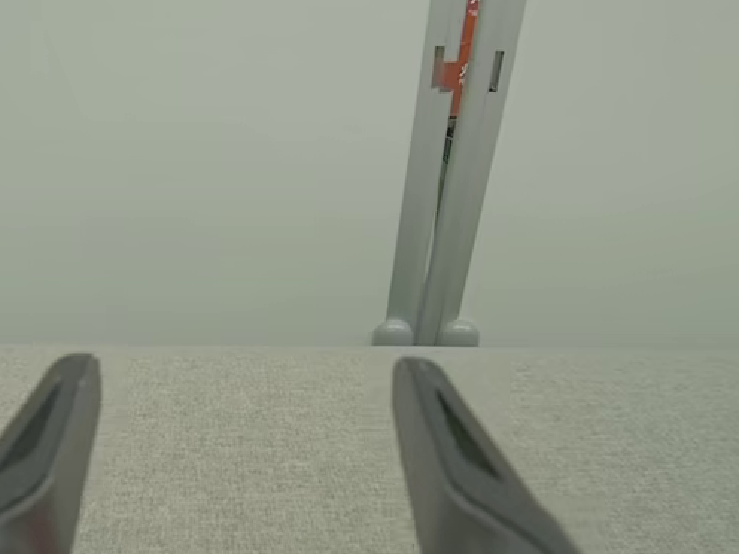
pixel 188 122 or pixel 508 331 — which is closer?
pixel 188 122

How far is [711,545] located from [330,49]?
1.574ft

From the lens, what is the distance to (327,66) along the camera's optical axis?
0.64 meters

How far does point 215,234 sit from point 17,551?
2.063ft

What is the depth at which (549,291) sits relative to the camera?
30.50 inches

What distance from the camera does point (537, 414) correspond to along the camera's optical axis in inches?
14.88

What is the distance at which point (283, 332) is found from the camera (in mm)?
739

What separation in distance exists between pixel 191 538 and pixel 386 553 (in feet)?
0.24

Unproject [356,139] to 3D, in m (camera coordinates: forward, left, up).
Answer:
(0.674, 0.013, 0.123)

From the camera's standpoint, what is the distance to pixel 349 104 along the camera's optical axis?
26.00 inches

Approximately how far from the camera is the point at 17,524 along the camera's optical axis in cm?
6.8

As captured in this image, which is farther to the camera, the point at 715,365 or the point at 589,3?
the point at 589,3

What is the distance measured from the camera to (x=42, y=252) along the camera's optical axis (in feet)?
2.15

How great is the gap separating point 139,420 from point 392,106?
423 millimetres

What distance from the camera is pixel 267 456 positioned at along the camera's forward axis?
0.31 metres

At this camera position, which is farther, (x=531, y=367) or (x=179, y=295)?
(x=179, y=295)

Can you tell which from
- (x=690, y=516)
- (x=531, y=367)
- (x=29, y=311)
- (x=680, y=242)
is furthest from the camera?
(x=680, y=242)

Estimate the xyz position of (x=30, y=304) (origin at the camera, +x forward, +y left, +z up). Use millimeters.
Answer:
(674, 334, -25)

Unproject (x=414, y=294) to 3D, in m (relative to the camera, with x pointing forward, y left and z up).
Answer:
(0.750, -0.043, -0.018)

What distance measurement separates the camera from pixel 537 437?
355 mm

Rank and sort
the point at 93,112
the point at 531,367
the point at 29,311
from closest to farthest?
1. the point at 531,367
2. the point at 93,112
3. the point at 29,311

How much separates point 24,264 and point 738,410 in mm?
580

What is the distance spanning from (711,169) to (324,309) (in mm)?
378
